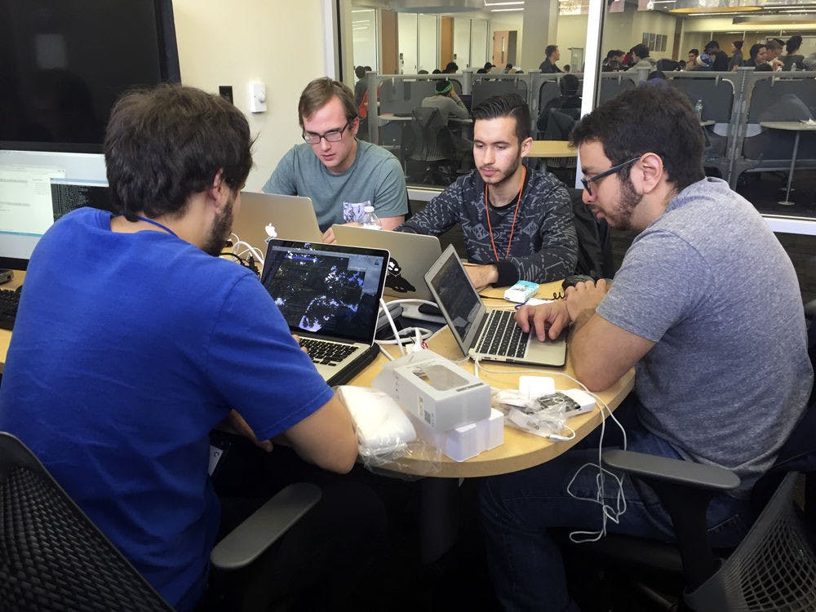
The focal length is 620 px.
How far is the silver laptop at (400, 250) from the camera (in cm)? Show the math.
Edge pixels: (331, 242), (438, 256)
Physical size ≈ 28.7 cm
Size in pixels = √((438 − 331)² + (256 − 242)²) = 108 px
Depth = focal length × physical size ÷ size in pixels = 620 × 28.7 ÷ 108 = 164.8 cm
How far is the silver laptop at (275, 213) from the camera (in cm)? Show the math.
Edge pixels: (233, 229), (319, 229)
Physical size ≈ 27.5 cm
Size in pixels = 319 − 233 = 86 px
Depth = focal length × physical size ÷ size in pixels = 620 × 27.5 ÷ 86 = 198.3 cm
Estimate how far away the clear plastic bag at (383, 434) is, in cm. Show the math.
Edge pixels: (371, 388), (399, 471)
Physical size ≈ 15.2 cm
Size in pixels = √((399 − 371)² + (471 − 388)²) = 88 px
Depth = focal length × physical size ÷ size in pixels = 620 × 15.2 ÷ 88 = 107.1 cm
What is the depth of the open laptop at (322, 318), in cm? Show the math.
Edge pixels: (330, 245), (330, 386)
Physical size ≈ 32.8 cm
Size in pixels = 386 − 245 = 141 px
Depth = focal length × physical size ÷ size in pixels = 620 × 32.8 ÷ 141 = 144.2 cm
